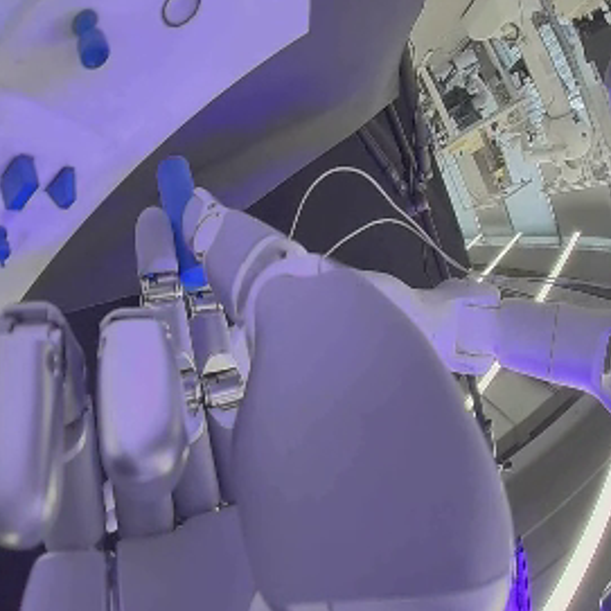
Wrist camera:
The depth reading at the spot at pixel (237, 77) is 22 cm.
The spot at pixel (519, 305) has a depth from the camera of 38 cm.
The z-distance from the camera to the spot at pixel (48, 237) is 22 cm.
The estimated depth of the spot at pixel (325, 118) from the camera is 45 cm.
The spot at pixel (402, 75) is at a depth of 56 cm.
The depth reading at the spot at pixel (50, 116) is 12 cm.
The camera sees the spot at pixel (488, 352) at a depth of 39 cm.
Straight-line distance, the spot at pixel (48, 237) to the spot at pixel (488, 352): 53 cm.
